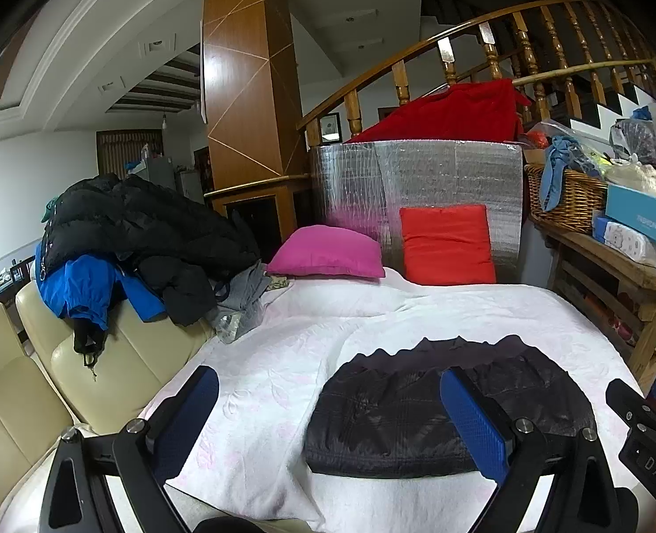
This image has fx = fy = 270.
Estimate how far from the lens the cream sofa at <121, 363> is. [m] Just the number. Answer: 0.482
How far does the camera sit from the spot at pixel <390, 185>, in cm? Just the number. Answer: 114.8
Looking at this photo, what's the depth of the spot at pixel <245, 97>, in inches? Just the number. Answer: 37.8
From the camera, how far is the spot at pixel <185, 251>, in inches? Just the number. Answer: 25.7
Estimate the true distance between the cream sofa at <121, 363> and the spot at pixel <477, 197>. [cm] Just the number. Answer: 139.4
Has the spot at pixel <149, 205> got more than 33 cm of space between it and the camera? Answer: yes
